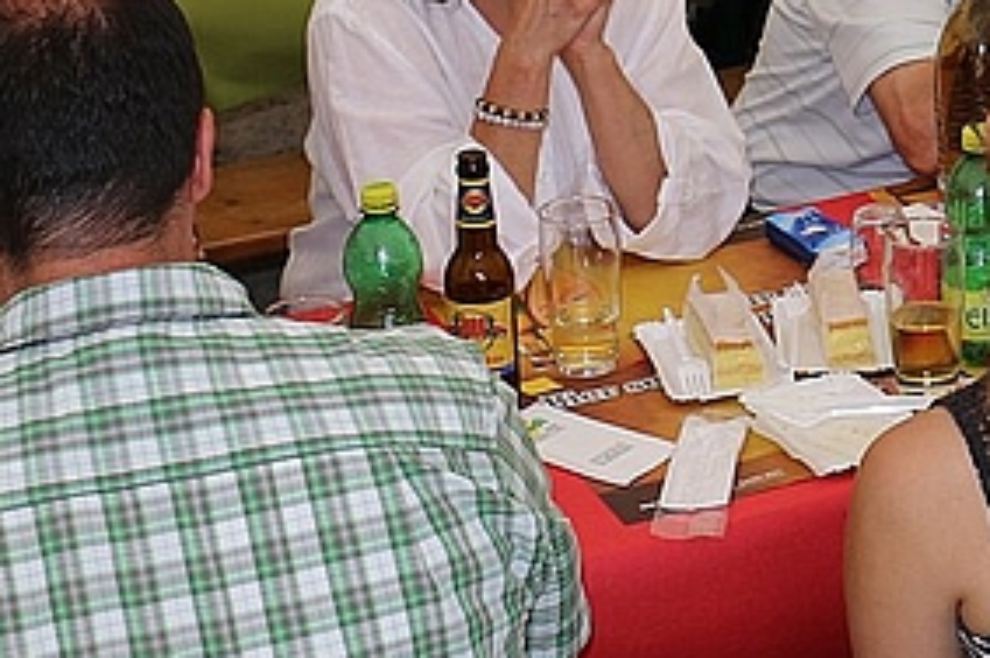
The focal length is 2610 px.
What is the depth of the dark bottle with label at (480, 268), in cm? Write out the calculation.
Edge pixels: (474, 145), (516, 392)
Real span ≈ 24.4 cm
Span in pixels = sqrt((516 - 474)^2 + (392 - 145)^2) = 251 px
Depth = focal length * real span / span in pixels = 2610 * 24.4 / 251 = 253.7 cm
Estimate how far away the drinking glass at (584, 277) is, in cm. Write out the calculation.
Edge pixels: (578, 195), (578, 381)
Real span ≈ 18.7 cm
Span in pixels = 381 - 195 = 186 px
Depth = focal length * real span / span in pixels = 2610 * 18.7 / 186 = 262.4 cm
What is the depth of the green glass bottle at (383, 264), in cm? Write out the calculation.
Edge pixels: (383, 181), (383, 328)
Real span ≈ 14.5 cm
Span in pixels = 328 - 181 = 147 px
Depth = focal length * real span / span in pixels = 2610 * 14.5 / 147 = 257.4 cm
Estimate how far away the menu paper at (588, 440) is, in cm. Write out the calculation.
Edge pixels: (521, 415), (669, 459)
Real span ≈ 14.4 cm
Span in pixels = sqrt((669 - 521)^2 + (459 - 415)^2) = 154 px
Depth = focal length * real span / span in pixels = 2610 * 14.4 / 154 = 244.1 cm
